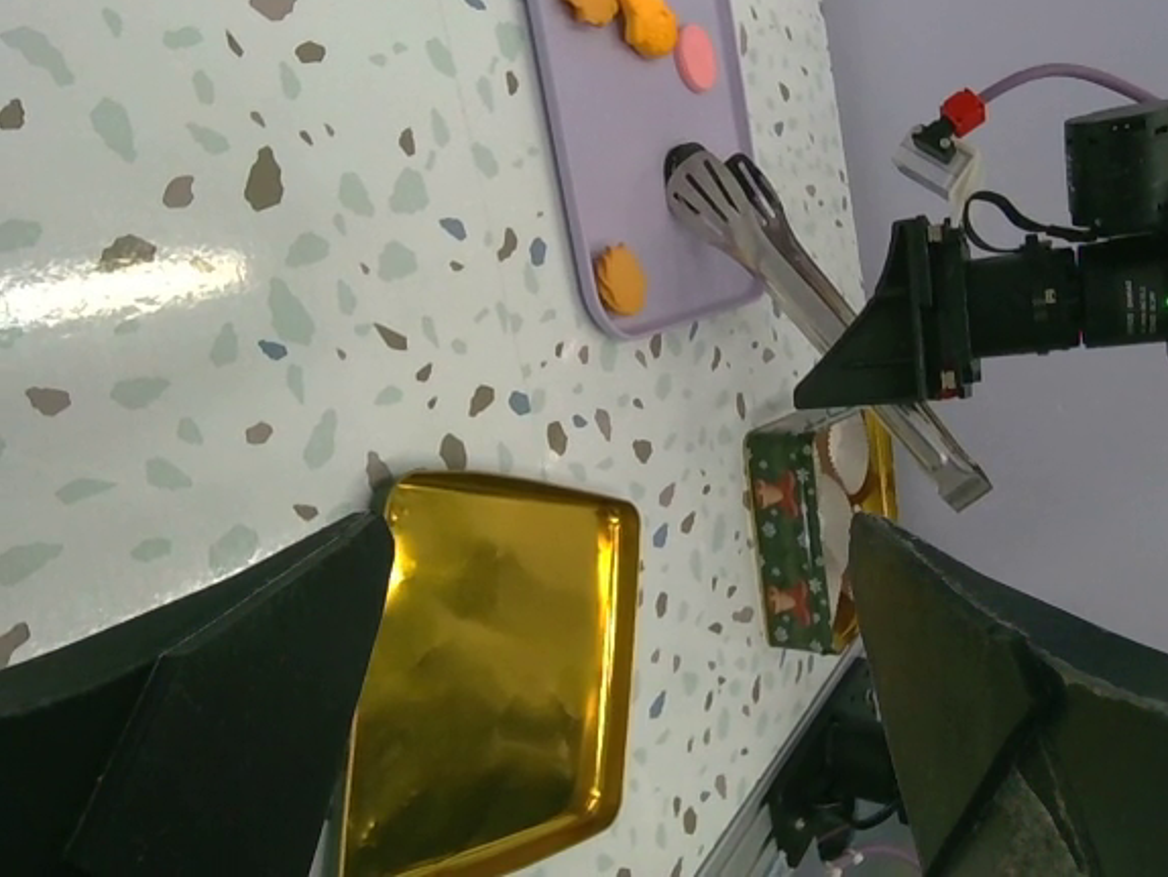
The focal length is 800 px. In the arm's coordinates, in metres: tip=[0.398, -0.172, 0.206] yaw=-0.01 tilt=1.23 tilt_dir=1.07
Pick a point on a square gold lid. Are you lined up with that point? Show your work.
Square gold lid: pixel (485, 674)
Spot straight below the gripper: (162, 513)
Error right in the picture ≈ 0.148 m
Error up in the picture ≈ -0.076 m
Picture right, in the arm's axes = (cos(yaw), sin(yaw)) = (cos(-0.01), sin(-0.01)) = (1.000, -0.010)
Picture up, in the arm's axes = (-sin(yaw), cos(yaw)) = (0.010, 1.000)
Move = error right × picture right + error up × picture up = 0.148 × (1.000, -0.010) + (-0.076) × (0.010, 1.000) = (0.147, -0.077) m
Goal = tip + move = (0.398, -0.172) + (0.147, -0.077) = (0.545, -0.249) m
Distance to move = √(0.147² + (-0.077)²) = 0.166 m
Lined up (within 0.02 m)? 0.166 ≥ 0.02, so no
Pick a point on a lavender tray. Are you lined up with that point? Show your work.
Lavender tray: pixel (576, 145)
Spot straight below the gripper: (162, 513)
Error right in the picture ≈ 0.197 m
Error up in the picture ≈ 0.203 m
Picture right, in the arm's axes = (cos(yaw), sin(yaw)) = (cos(-0.01), sin(-0.01)) = (1.000, -0.010)
Picture up, in the arm's axes = (-sin(yaw), cos(yaw)) = (0.010, 1.000)
Move = error right × picture right + error up × picture up = 0.197 × (1.000, -0.010) + 0.203 × (0.010, 1.000) = (0.199, 0.201) m
Goal = tip + move = (0.398, -0.172) + (0.199, 0.201) = (0.597, 0.029) m
Distance to move = √(0.199² + 0.201²) = 0.283 m
Lined up (within 0.02 m)? 0.283 ≥ 0.02, so no
